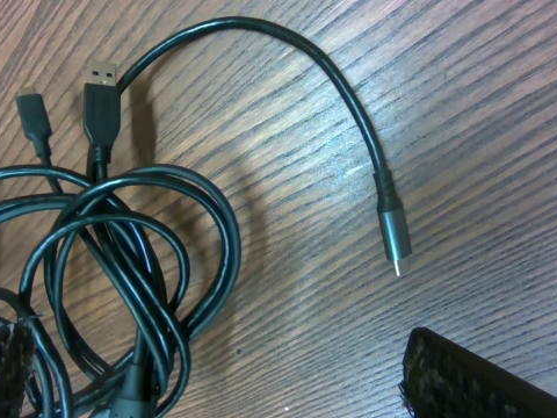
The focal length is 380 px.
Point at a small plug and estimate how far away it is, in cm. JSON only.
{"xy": [29, 100], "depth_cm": 17.9}
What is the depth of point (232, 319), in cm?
19.3
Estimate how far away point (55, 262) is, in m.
0.160
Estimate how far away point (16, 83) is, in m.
0.230
